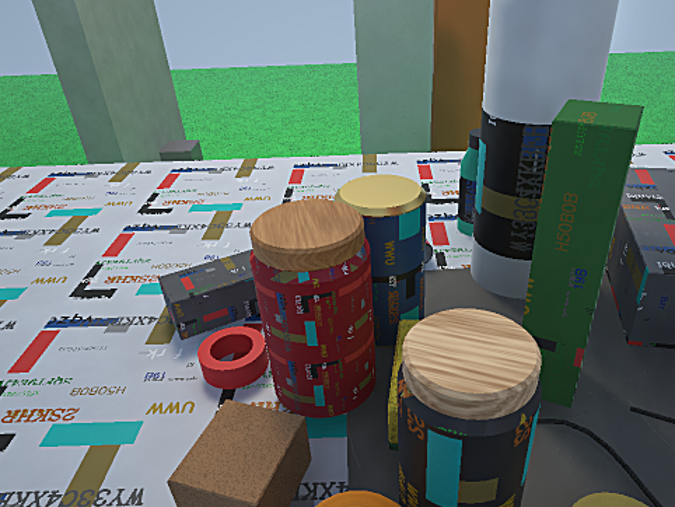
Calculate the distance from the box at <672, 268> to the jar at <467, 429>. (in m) 0.249 meters
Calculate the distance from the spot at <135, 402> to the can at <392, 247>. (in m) 0.216 meters
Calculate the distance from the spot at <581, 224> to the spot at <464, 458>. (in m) 0.147 meters
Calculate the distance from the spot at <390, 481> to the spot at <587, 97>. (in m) 0.296 meters
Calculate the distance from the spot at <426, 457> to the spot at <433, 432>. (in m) 0.019 meters
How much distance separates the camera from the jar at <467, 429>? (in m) 0.214 meters
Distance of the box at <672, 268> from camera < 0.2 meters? no
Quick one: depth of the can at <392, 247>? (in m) 0.369 meters
